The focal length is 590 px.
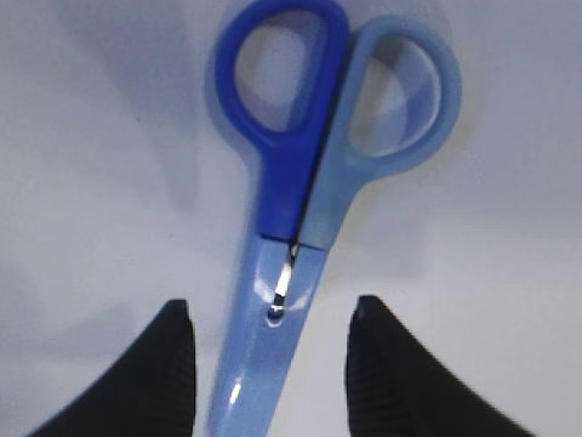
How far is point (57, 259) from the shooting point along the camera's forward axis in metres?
0.146

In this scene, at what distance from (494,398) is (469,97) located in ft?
0.275

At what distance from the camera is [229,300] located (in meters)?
0.153

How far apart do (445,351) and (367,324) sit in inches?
2.61

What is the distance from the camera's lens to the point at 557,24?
0.133m

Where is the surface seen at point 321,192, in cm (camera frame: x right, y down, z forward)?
(0.7, -0.6, 13.5)

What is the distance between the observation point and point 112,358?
15.7cm

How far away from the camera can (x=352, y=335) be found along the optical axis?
0.113 m

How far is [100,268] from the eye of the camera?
0.147 m

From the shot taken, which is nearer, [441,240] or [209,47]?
[209,47]

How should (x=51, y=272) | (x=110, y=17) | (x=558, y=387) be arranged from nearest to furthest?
1. (x=110, y=17)
2. (x=51, y=272)
3. (x=558, y=387)

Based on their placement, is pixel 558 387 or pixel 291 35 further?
pixel 558 387

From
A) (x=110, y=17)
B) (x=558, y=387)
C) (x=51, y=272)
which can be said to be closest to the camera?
(x=110, y=17)

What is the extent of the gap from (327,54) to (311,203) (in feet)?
0.110

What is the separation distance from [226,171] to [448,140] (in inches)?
2.08

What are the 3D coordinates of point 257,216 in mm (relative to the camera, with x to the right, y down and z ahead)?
(-8, 0, 140)

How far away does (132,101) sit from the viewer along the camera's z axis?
133 millimetres

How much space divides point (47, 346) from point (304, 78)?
0.310 ft

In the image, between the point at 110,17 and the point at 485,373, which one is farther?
the point at 485,373

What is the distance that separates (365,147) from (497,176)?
0.033m

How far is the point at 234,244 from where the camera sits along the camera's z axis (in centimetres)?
14.7

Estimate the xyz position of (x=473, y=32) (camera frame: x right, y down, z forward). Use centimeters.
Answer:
(4.0, -4.1, 13.2)

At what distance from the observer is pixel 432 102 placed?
0.444ft
